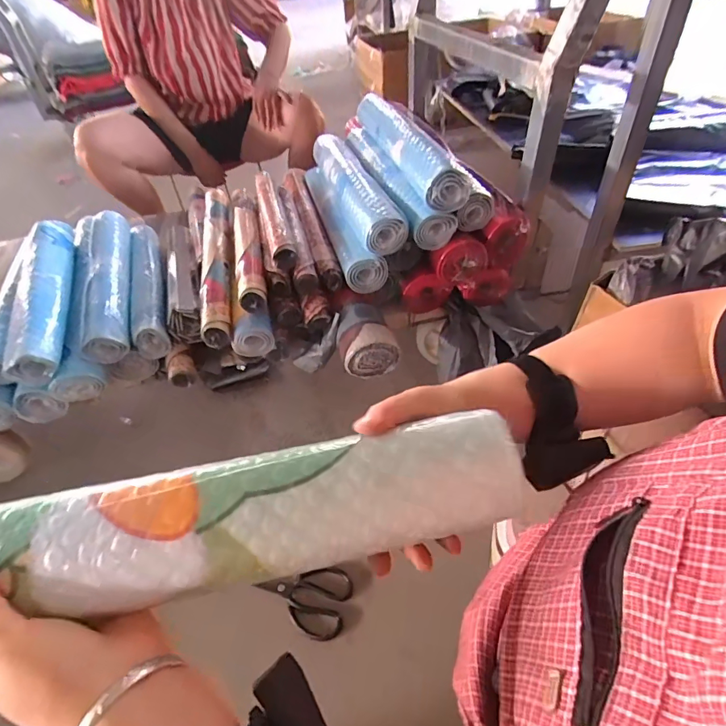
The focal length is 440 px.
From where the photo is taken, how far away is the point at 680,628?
197 mm

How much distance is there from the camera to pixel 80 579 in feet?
0.849

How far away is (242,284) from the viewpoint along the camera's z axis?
753mm

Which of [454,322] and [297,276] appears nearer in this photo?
[297,276]

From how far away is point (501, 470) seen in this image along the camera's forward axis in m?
0.288

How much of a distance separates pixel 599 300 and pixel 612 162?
0.342m

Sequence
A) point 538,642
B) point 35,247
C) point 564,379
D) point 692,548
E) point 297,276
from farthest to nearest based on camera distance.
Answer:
point 35,247, point 297,276, point 564,379, point 538,642, point 692,548

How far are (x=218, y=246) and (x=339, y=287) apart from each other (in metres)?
0.281

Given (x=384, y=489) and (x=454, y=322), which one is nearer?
(x=384, y=489)

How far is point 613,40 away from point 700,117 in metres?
0.546

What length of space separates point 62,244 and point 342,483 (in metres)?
0.932

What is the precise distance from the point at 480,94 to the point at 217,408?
1.401m

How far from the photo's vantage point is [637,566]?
223 mm

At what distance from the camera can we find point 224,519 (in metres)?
0.269

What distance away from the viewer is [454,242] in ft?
2.520

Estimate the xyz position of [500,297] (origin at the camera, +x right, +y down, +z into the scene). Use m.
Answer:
(0.277, -0.132, 0.876)

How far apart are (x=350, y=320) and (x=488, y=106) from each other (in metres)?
1.265

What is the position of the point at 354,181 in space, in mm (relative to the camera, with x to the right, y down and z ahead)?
(-18, -361, 866)

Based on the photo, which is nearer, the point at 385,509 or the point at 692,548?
the point at 692,548

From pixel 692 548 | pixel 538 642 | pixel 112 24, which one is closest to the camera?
pixel 692 548

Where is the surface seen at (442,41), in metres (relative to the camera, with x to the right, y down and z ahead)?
(0.170, -0.689, 0.934)

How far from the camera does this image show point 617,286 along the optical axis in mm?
659

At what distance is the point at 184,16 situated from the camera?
1.392 metres
